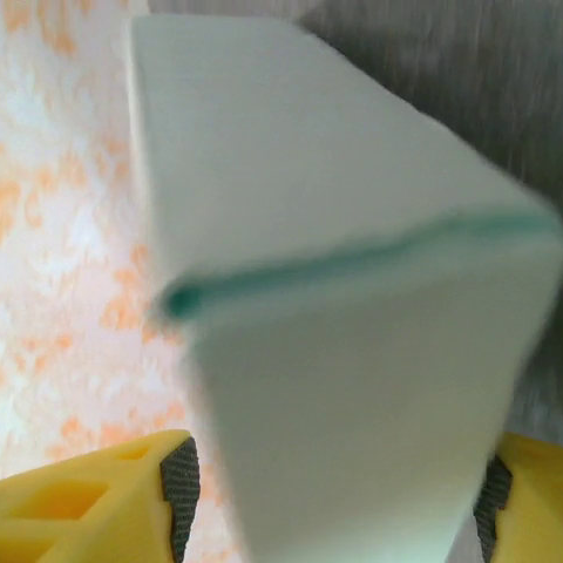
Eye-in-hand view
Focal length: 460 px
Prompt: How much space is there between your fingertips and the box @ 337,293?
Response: 0.054 m

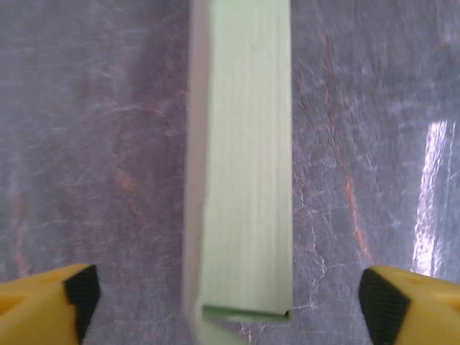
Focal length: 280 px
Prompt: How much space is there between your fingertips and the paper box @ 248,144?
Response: 0.048 m

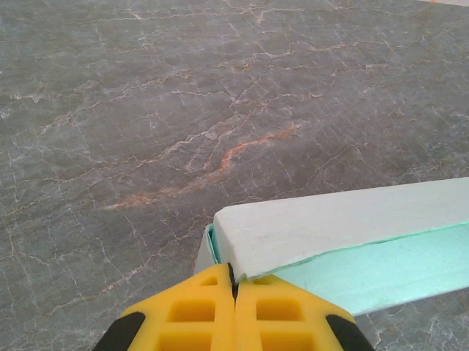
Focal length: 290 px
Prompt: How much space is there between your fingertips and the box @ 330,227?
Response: 0.037 m

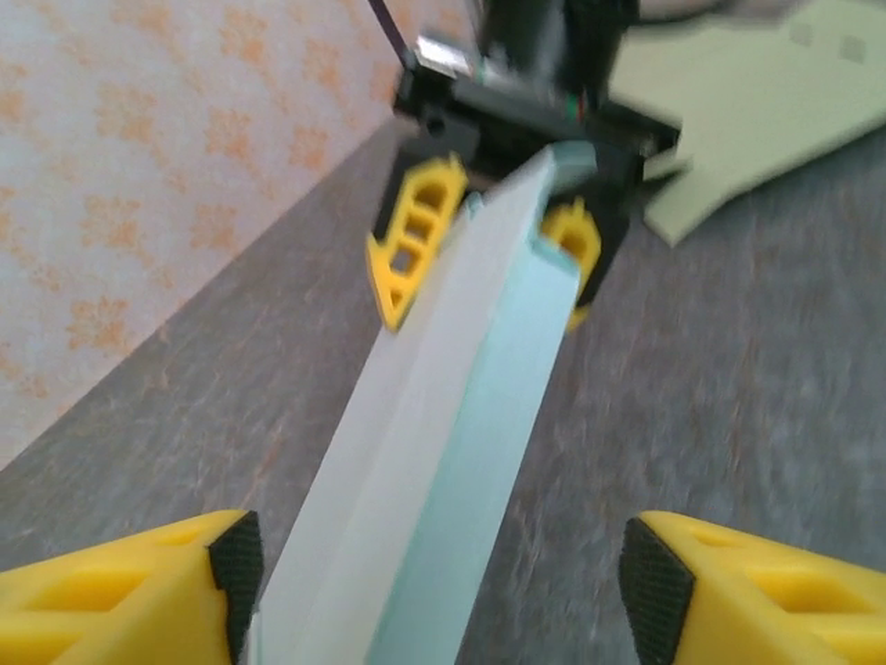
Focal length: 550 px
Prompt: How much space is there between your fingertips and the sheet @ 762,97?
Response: 0.408 m

